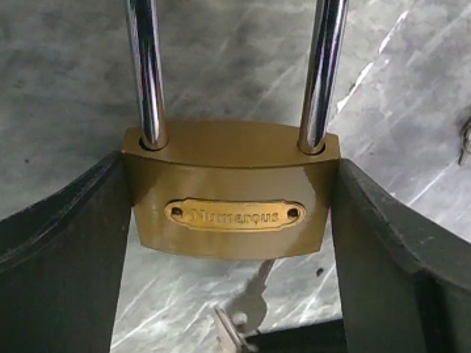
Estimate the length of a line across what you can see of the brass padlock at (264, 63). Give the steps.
Actual span ~ 4.6 cm
Opposite edges: (132, 58), (337, 66)
Span in pixels = sqrt((337 - 132)**2 + (66 - 58)**2) = 205 px
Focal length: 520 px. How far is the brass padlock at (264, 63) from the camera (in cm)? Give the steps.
Depth = focal length * actual span / span in pixels = 520 * 4.6 / 205 = 11.7 cm
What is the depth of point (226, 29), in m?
0.148
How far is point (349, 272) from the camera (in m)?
0.110
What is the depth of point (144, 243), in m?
0.142
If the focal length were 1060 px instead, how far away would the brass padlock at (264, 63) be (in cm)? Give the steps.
Depth = focal length * actual span / span in pixels = 1060 * 4.6 / 205 = 23.8 cm
